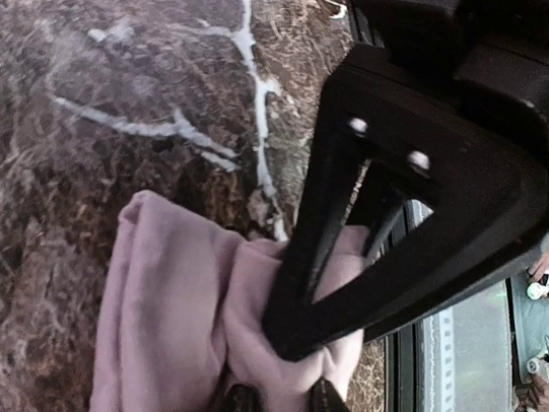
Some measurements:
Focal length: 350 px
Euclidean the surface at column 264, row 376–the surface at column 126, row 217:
6 centimetres
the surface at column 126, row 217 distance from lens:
9 centimetres
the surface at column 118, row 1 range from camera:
11 centimetres
